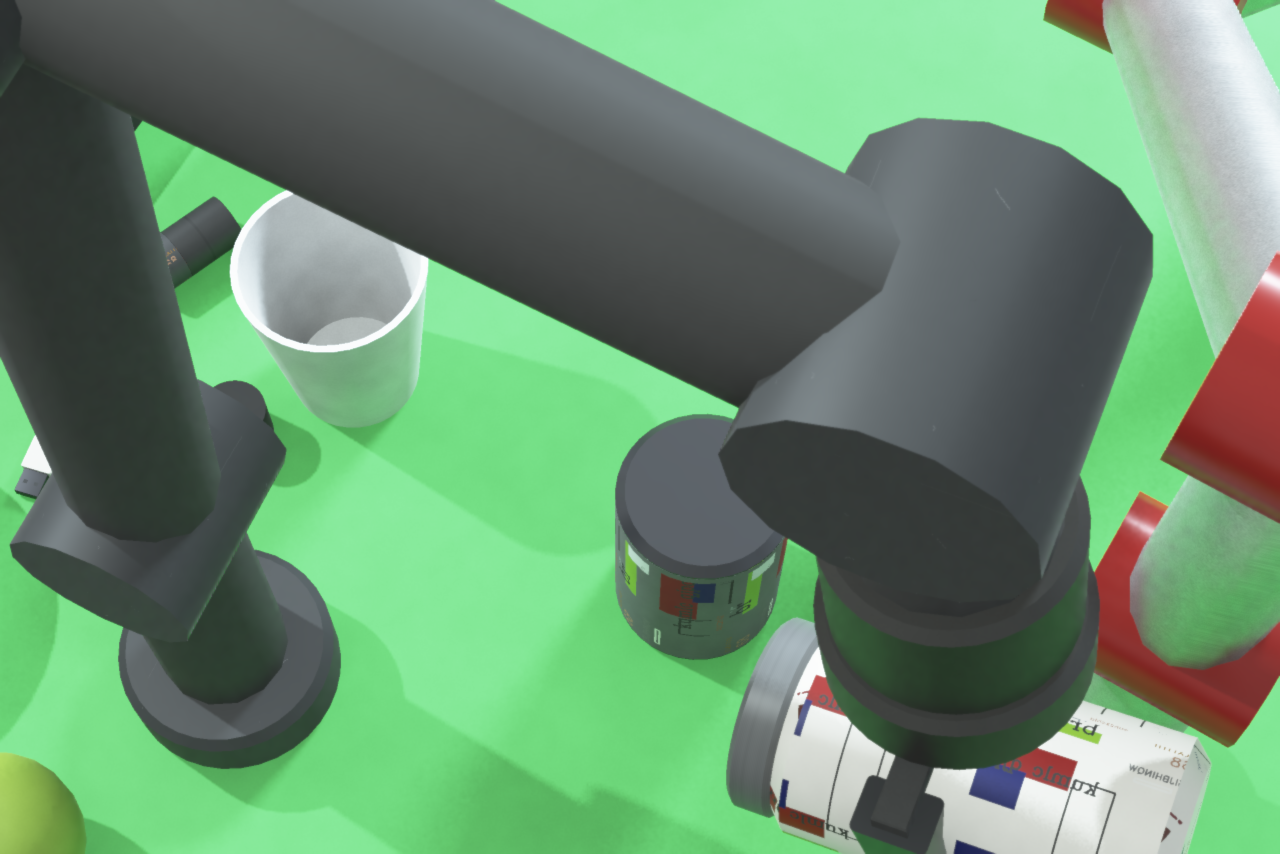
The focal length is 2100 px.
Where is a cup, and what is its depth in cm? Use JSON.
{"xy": [331, 303], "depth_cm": 100.2}
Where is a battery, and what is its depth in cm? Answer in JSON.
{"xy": [199, 239], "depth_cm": 100.9}
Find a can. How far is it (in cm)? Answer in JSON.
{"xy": [691, 544], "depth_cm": 85.3}
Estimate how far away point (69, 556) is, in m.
0.724
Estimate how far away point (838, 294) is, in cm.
42.2
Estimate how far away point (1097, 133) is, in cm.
106.8
